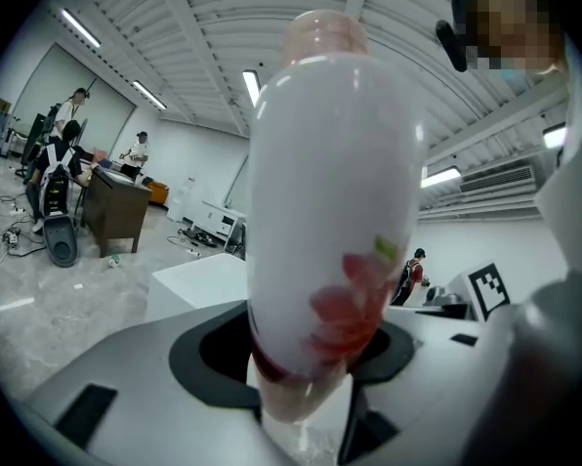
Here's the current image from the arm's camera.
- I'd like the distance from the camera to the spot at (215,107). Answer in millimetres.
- 2755mm
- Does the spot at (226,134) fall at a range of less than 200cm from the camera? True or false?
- false
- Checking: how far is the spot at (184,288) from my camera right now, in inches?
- 23.2in
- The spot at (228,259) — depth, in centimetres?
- 122.8cm
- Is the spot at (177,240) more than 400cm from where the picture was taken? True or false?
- false
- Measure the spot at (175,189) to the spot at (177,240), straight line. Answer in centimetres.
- 235.3cm
